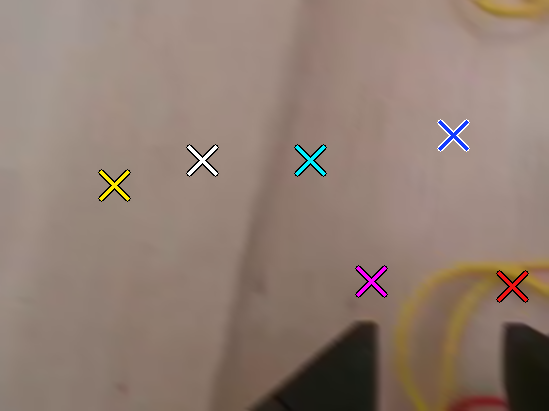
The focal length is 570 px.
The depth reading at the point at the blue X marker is 12.0 cm.
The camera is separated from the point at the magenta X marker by 11.7 cm.
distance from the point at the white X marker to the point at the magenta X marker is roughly 4.4 cm
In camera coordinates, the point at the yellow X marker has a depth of 12.8 cm.
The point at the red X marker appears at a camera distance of 11.3 cm.
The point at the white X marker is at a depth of 12.6 cm.
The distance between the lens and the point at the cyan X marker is 12.3 cm.
